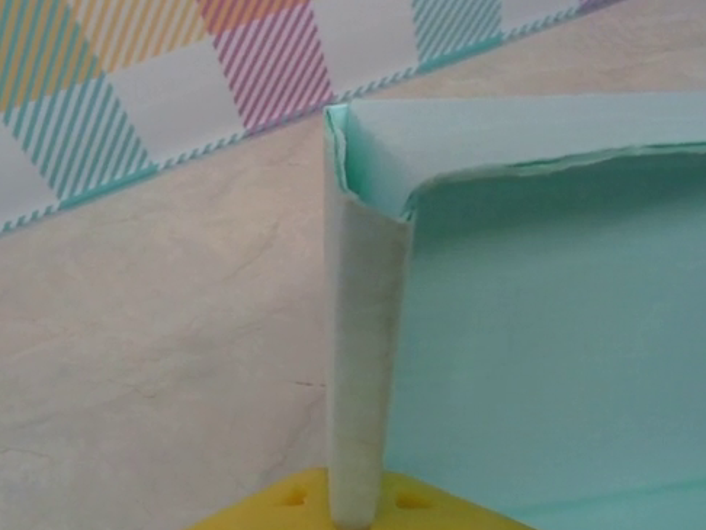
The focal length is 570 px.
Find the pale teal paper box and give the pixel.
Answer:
[590, 347]

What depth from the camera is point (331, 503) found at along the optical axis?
2.85 inches

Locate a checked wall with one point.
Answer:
[112,70]

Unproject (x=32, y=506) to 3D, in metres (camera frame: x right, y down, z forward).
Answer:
(-0.167, 0.125, 0.288)

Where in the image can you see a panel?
(575,135)

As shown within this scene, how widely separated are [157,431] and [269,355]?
0.241ft

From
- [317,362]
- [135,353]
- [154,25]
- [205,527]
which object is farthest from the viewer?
[154,25]

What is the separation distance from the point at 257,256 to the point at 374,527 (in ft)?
1.075

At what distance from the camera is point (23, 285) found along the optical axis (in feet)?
1.361

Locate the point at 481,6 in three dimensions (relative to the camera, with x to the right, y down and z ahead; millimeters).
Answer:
(118, -238, 534)

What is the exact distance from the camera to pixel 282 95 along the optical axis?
515mm

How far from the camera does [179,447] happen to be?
0.970 ft

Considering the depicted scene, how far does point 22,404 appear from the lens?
336mm

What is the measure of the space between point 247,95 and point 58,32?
151 mm

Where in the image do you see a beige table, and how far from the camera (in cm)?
(112, 376), 33.8 cm

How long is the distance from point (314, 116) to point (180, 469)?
323mm

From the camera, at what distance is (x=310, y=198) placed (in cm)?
42.0

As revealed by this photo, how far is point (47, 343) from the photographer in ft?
1.211

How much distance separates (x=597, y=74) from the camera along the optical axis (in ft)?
1.516

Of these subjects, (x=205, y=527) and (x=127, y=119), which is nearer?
(x=205, y=527)

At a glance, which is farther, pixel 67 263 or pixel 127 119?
pixel 127 119
